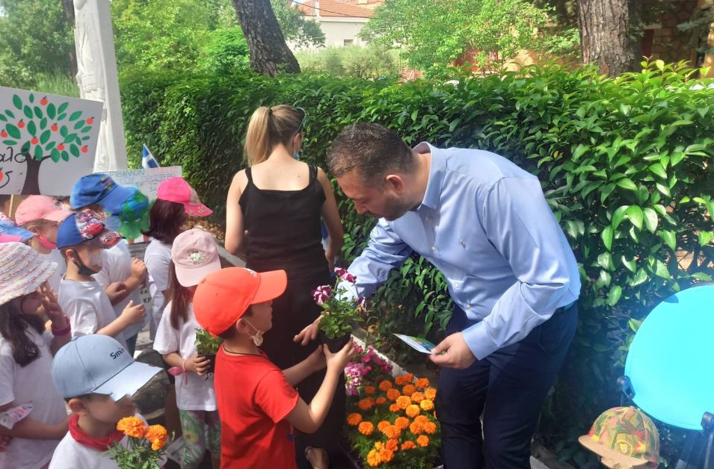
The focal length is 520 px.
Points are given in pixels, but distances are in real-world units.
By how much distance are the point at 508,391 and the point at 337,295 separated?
873 millimetres

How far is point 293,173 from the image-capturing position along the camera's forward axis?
290 centimetres

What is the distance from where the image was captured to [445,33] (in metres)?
32.9

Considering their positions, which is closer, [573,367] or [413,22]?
[573,367]

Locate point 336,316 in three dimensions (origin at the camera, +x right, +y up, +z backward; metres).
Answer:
(-0.09, -0.35, -2.24)

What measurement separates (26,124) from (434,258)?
10.5 feet

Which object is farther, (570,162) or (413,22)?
(413,22)

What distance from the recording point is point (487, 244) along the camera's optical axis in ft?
6.92

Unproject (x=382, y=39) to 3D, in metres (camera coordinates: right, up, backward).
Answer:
(1.95, 15.09, -40.59)

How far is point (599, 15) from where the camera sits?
4931 mm

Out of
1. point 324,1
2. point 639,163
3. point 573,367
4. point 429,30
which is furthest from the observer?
point 324,1

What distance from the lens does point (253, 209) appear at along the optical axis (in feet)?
9.39

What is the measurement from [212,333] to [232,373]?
183 mm

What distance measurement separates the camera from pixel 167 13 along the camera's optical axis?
23174 millimetres

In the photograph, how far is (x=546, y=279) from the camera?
75.5 inches

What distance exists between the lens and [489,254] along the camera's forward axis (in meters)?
2.13

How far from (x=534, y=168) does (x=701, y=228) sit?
88cm

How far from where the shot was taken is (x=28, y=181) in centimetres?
381

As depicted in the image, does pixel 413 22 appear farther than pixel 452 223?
Yes

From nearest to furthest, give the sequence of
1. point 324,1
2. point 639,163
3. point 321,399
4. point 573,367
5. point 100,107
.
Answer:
point 321,399 → point 639,163 → point 573,367 → point 100,107 → point 324,1

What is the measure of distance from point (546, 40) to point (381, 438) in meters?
20.7

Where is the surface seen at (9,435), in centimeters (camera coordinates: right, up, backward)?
(-157, -91, -229)

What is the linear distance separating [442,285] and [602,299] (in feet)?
3.90
